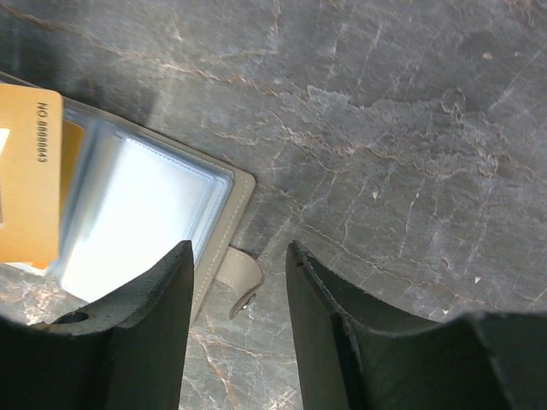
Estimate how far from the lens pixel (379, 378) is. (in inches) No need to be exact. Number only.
2

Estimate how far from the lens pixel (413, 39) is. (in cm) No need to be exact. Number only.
17

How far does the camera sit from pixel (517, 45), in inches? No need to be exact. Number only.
7

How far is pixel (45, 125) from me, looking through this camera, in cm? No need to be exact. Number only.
13

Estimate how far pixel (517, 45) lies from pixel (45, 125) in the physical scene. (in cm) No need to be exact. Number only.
20

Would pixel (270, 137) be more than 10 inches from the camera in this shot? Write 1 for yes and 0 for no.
0

